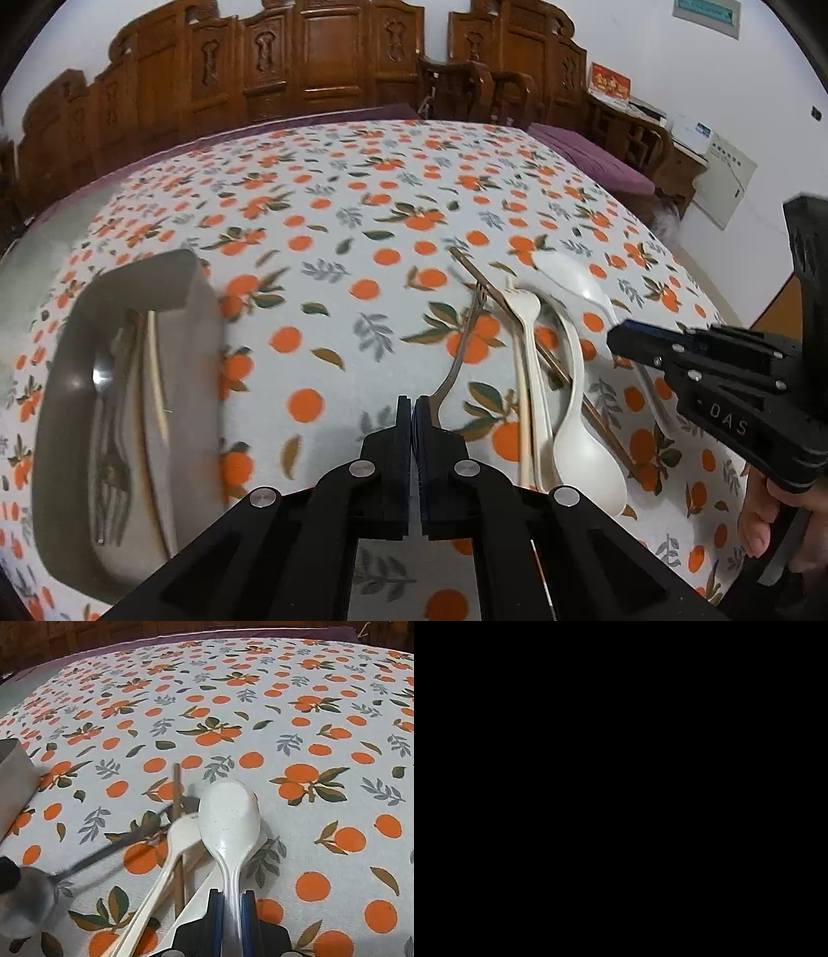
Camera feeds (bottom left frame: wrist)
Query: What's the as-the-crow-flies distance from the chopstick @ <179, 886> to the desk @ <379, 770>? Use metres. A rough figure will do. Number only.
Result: 0.19
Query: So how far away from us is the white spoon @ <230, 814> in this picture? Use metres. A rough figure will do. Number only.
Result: 0.14
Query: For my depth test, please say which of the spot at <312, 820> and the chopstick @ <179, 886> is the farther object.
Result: spot at <312, 820>
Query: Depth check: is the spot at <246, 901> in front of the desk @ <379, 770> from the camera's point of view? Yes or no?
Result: yes
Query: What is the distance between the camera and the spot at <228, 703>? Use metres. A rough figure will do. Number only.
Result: 0.34
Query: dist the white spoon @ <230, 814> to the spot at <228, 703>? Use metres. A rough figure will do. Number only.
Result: 0.23
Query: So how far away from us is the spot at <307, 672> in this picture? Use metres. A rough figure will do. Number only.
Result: 0.39
